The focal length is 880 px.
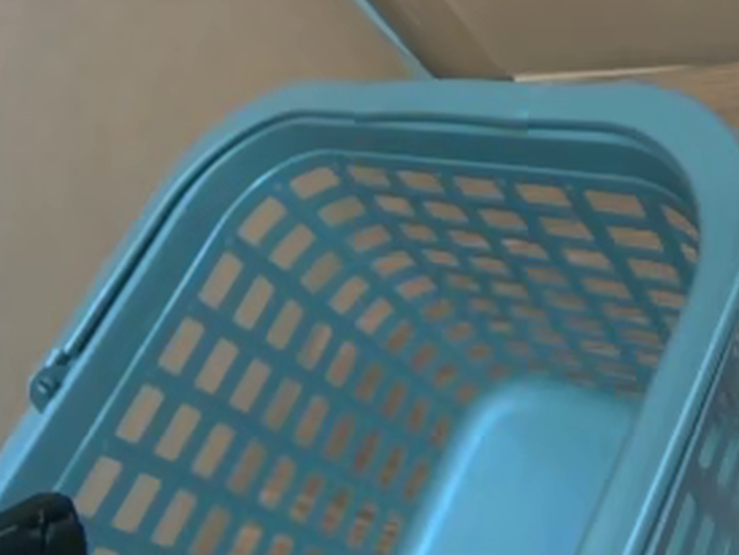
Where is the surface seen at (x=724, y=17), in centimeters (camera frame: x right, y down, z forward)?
(27.2, -20.0, 63.4)

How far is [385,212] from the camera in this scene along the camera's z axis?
45.9 cm

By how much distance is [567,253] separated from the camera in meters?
0.39

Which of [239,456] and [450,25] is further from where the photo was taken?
[450,25]

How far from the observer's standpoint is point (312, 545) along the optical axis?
51.3 cm

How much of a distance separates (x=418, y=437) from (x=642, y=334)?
187 mm

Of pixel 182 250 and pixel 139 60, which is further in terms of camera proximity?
pixel 139 60

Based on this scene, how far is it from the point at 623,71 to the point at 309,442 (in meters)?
0.43

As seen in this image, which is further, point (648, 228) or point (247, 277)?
point (247, 277)

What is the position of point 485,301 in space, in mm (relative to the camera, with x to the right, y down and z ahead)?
(67, 14, 495)

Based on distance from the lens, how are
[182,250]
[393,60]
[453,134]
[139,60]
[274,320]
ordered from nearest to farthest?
[453,134] → [182,250] → [274,320] → [139,60] → [393,60]

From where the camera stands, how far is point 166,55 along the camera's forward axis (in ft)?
2.26

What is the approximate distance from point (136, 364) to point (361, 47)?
0.49 metres

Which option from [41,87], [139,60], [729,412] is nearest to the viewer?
[729,412]

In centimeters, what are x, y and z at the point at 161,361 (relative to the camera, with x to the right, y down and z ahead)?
(-10.1, 4.1, 47.0)

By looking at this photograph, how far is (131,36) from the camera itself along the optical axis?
0.67 meters

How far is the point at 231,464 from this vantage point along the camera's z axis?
47.7 cm

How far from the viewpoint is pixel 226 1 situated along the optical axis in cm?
72.7

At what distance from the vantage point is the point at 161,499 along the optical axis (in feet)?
1.49

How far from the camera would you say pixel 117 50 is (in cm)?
66.2

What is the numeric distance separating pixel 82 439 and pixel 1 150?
10.04 inches

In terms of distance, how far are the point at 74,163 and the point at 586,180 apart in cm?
42.4

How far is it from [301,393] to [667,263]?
231 mm
